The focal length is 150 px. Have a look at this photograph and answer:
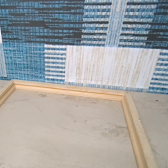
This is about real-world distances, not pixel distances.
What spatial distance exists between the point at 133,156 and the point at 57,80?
32.3cm

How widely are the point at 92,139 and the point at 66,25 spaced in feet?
1.01

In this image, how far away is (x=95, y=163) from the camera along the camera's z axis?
246 millimetres

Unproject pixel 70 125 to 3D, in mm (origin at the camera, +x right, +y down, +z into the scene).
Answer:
(-30, 82, 316)

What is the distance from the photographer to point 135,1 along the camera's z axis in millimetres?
435

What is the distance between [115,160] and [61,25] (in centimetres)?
35.4

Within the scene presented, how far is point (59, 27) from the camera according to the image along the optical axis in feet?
1.48

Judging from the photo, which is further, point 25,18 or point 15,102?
point 25,18

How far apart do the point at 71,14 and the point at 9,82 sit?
0.823 feet

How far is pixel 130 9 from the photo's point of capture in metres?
0.44

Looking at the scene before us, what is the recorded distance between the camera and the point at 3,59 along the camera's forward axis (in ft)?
1.58

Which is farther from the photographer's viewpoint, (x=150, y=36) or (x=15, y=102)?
(x=150, y=36)

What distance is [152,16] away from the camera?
449 millimetres

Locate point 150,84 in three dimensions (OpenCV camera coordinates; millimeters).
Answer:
(191, 5, 519)

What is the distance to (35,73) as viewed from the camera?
0.50 m

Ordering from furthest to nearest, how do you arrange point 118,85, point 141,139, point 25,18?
point 118,85
point 25,18
point 141,139

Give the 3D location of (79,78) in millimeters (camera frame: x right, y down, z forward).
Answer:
(-20, -14, 511)

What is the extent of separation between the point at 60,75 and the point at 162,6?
30.4cm

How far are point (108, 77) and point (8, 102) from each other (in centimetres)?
30.9

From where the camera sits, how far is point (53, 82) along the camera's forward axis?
1.691ft

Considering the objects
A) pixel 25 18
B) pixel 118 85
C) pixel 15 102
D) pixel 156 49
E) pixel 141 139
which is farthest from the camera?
pixel 118 85

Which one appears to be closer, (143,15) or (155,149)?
(155,149)

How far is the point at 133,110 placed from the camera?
36.4cm
